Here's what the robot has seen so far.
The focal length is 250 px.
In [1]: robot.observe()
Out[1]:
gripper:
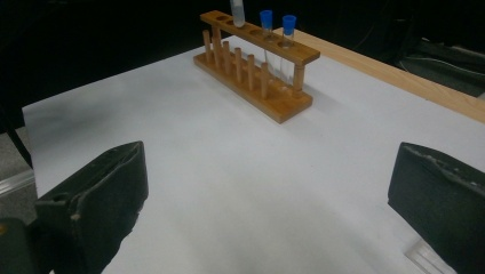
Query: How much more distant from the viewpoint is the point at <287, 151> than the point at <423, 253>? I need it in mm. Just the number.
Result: 98
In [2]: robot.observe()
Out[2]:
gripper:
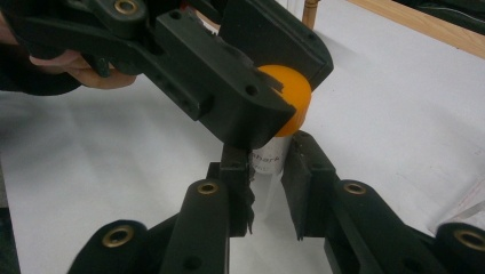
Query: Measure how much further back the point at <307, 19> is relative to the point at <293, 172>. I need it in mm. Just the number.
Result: 194
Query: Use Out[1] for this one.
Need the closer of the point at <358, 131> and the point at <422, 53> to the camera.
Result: point at <358, 131>
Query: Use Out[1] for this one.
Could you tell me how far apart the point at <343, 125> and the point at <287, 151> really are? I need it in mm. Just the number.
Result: 95
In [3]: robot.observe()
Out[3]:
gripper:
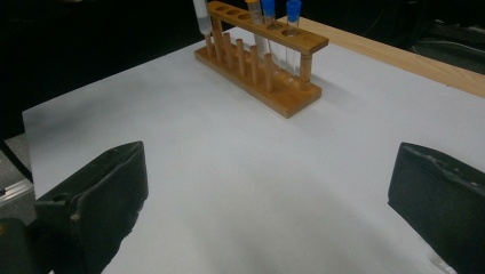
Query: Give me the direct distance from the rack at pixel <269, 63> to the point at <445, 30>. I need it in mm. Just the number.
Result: 2035
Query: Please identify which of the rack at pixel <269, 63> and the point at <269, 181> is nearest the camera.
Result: point at <269, 181>
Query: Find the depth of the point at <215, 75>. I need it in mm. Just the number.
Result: 418
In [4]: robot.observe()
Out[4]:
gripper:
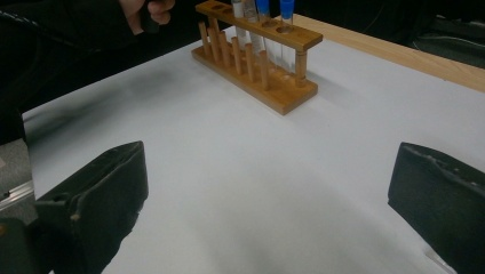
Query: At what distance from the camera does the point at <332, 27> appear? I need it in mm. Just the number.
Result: 539
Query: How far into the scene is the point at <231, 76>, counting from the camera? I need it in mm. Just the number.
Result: 385
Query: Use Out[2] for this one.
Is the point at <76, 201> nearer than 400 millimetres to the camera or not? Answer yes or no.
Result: yes
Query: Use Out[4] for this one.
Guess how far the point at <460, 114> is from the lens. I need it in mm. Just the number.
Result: 292
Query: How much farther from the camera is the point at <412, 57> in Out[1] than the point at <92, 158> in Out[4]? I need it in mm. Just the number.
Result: 1395
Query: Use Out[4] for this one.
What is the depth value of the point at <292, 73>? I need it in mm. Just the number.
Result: 351
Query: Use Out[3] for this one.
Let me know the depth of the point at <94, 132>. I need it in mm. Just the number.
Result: 345
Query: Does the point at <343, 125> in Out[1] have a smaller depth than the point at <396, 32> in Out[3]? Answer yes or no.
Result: yes
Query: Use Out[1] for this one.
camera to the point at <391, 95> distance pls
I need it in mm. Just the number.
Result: 385
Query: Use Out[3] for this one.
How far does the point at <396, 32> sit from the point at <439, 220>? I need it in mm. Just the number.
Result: 1689
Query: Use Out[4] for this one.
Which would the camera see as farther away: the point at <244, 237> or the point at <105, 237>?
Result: point at <244, 237>
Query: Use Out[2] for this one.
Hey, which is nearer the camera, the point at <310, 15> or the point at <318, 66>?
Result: point at <318, 66>
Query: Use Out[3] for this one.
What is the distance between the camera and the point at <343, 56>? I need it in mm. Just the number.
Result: 423
